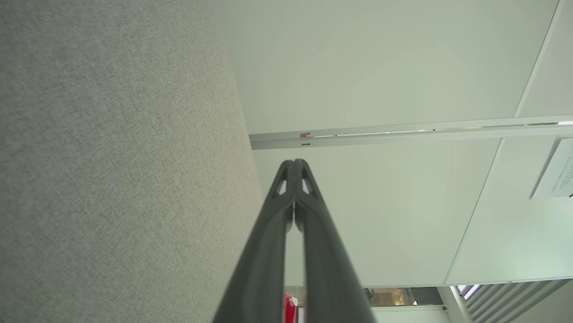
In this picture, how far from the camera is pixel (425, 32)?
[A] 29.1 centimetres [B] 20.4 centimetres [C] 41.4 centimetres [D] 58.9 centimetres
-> D
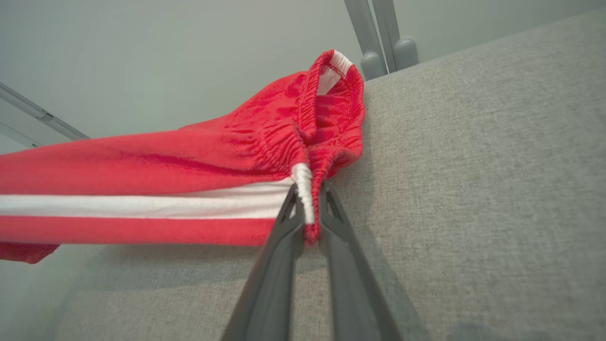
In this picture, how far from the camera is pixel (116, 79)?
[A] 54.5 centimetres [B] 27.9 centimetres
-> A
